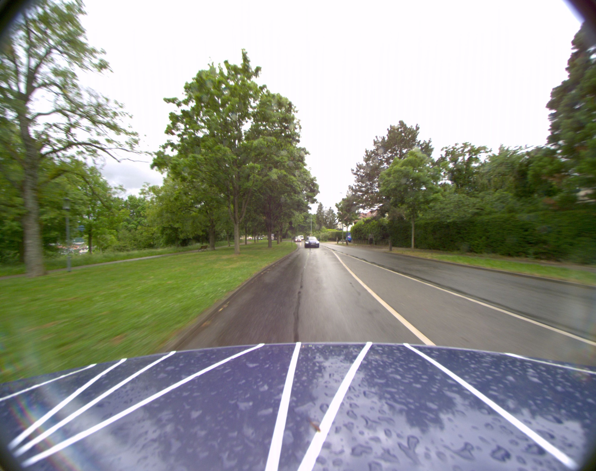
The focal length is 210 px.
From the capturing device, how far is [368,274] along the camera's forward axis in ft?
27.9

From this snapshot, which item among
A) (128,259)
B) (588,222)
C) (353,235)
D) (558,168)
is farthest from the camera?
(353,235)

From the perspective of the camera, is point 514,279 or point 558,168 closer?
point 514,279

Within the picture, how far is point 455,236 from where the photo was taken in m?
13.9

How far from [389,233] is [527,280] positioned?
627 inches

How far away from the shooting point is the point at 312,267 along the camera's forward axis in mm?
10622

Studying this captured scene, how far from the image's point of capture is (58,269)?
1515 cm

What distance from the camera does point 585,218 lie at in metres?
7.70

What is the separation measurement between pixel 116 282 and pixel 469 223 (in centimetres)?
1781

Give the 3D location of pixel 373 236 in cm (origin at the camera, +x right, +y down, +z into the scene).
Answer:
(920, -12, 2589)

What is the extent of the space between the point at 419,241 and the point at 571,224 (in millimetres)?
9592

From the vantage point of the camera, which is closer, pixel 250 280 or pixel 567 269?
pixel 250 280

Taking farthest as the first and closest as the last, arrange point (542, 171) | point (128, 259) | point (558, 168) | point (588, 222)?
point (128, 259) > point (542, 171) > point (558, 168) > point (588, 222)

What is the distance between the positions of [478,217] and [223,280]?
14.6 meters

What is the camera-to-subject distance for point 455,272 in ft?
28.3

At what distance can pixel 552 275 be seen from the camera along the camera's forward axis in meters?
6.91

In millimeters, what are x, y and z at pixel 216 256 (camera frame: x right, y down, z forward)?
(-6063, 1350, 15387)

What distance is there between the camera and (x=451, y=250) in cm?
1438

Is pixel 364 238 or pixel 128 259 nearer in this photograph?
pixel 128 259

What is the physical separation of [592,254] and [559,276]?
8.14 feet

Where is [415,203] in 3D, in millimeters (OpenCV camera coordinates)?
(7720, -2262, 13851)

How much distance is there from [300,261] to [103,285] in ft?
29.1

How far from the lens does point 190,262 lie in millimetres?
11976
